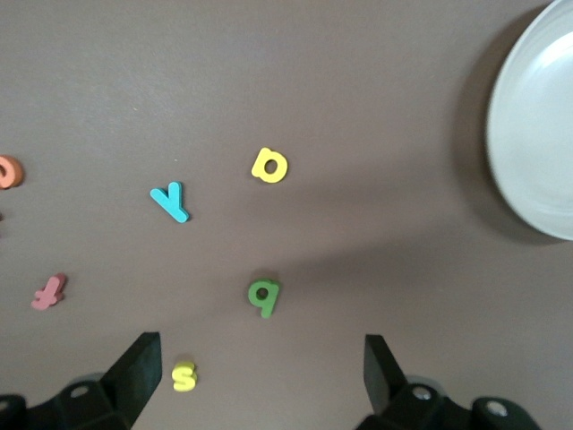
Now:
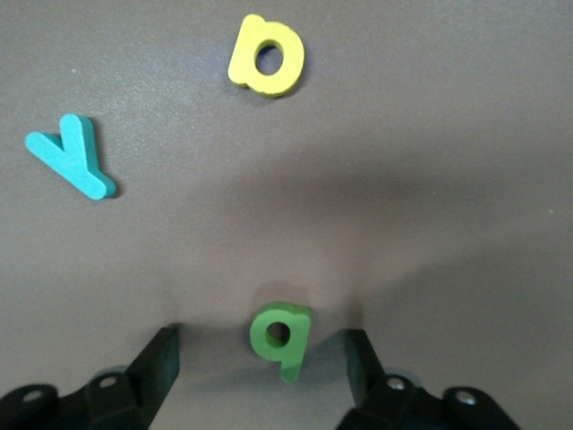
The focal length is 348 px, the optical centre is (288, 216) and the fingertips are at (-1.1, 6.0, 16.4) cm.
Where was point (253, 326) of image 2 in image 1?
[251, 288]
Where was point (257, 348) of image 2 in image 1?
[251, 300]
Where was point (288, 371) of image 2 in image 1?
[265, 312]
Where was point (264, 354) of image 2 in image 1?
[254, 303]
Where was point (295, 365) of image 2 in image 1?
[268, 310]
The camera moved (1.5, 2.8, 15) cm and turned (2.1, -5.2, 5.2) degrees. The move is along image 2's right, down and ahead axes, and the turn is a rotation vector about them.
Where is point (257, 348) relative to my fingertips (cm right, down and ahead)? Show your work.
Same point in image 1: (251, 300)
Lens distortion: small
With the camera's turn undone = (251, 300) rotated by (-2.1, 5.2, -5.2) degrees = (291, 315)
Parallax in x = 291 − 257 = 34 px
Pixels from centre = 291 − 288 = 3 px
Depth = (focal length × move right − pixels from centre × move ahead) / parallax = (348 × 1.5 − 3 × 15) / 34 = (522 − 45) / 34 = 477 / 34 = 14.0 cm
Right of the camera = (x − centre x) × depth / focal length = (257 − 288) × 14.0 / 348 = -1.2 cm
Down from the camera = (y − centre y) × depth / focal length = (348 − 216) × 14.0 / 348 = 5.3 cm
From the fingertips = (right, down, depth) − fingertips = (-1.2, 5.3, 14.0) − (-1.1, 6.0, 16.4) = (-0.1, -0.7, -2.4) cm
Between the fingers? yes
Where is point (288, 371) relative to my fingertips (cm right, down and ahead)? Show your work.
Same point in image 1: (265, 312)
Lens distortion: small
With the camera's turn undone = (265, 312) rotated by (-2.1, 5.2, -5.2) degrees = (306, 326)
Parallax in y = 326 − 371 = -45 px
Pixels from centre = 326 − 216 = 110 px
Depth = (focal length × move down − pixels from centre × move ahead) / parallax = (348 × 2.8 − 110 × 15) / (-45) = (974.4 − 1650) / (-45) = -675.6 / (-45) = 15.0 cm
Right of the camera = (x − centre x) × depth / focal length = (288 − 288) × 15.0 / 348 = 0.0 cm
Down from the camera = (y − centre y) × depth / focal length = (371 − 216) × 15.0 / 348 = 6.7 cm
From the fingertips = (right, down, depth) − fingertips = (0.0, 6.7, 15.0) − (-1.1, 6.0, 16.4) = (1.1, 0.7, -1.4) cm
Between the fingers? yes
